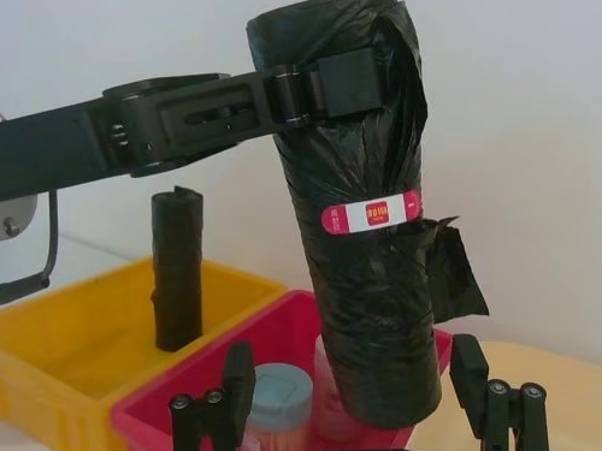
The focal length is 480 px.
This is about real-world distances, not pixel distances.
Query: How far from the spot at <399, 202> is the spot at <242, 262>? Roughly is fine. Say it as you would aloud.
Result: eighteen inches
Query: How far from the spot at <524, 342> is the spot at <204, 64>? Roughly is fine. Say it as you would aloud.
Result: eighteen inches
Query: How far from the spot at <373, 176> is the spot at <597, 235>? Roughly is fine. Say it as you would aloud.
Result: fourteen inches
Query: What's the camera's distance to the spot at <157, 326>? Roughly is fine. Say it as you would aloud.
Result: eighteen inches
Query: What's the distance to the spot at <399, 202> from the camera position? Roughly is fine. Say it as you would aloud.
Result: six inches
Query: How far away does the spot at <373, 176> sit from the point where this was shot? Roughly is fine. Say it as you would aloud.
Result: six inches
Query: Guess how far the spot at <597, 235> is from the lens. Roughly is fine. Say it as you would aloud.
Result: sixteen inches
